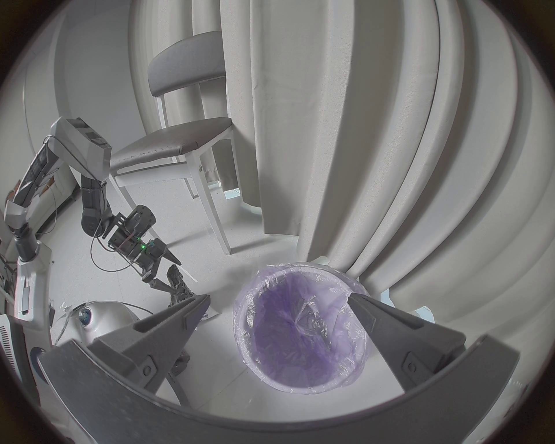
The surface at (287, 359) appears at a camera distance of 246mm.
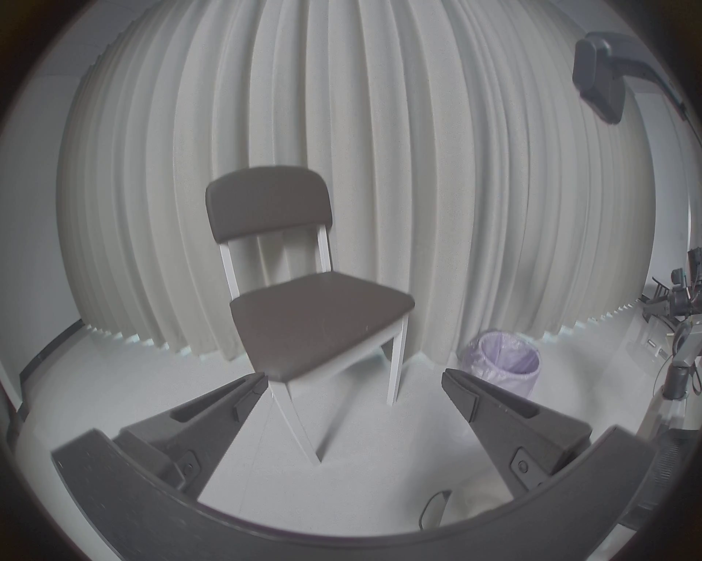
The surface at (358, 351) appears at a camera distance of 369mm.
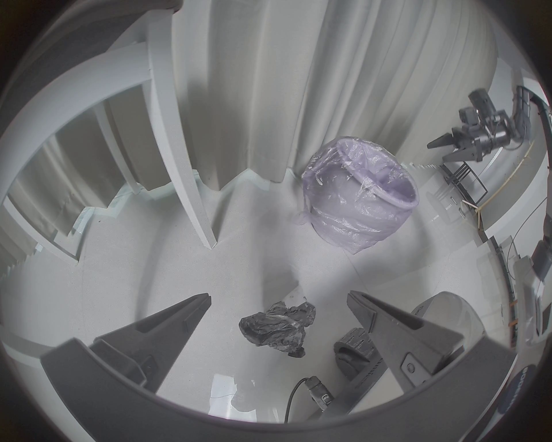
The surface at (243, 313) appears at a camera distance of 296mm.
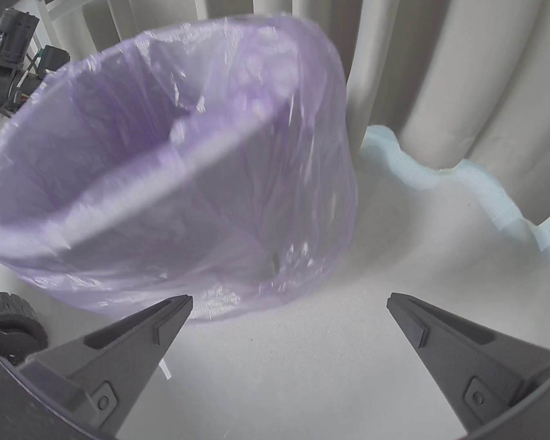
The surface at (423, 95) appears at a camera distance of 248mm.
